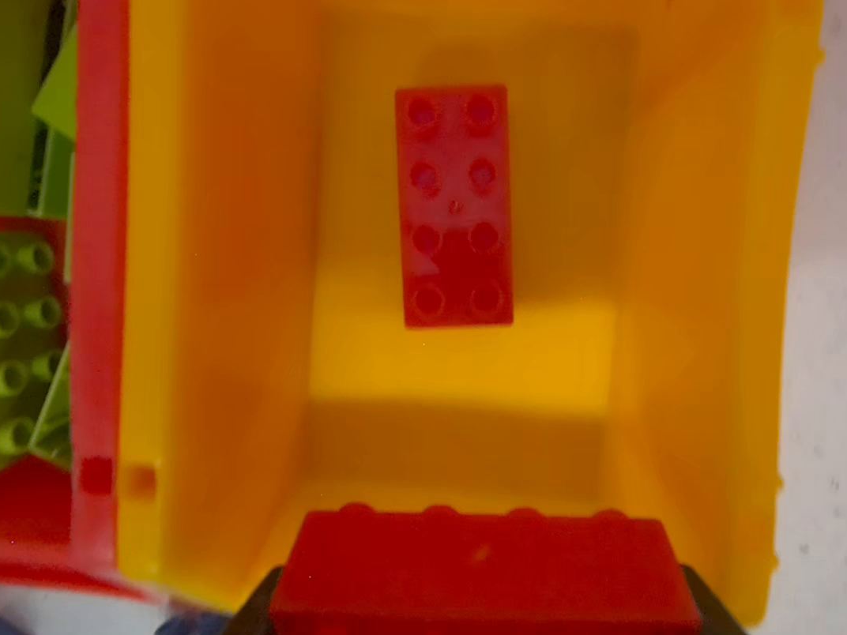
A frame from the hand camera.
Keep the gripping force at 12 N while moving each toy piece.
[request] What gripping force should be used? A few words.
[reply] 12 N
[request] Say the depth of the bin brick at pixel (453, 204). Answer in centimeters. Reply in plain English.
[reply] Approximately 14.4 cm.
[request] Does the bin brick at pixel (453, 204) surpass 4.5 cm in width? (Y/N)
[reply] N
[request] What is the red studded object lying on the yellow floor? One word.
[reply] Brick
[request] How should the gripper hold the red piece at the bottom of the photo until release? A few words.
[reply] Firmly, by its opposite sides
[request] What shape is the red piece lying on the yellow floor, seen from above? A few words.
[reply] A rectangle
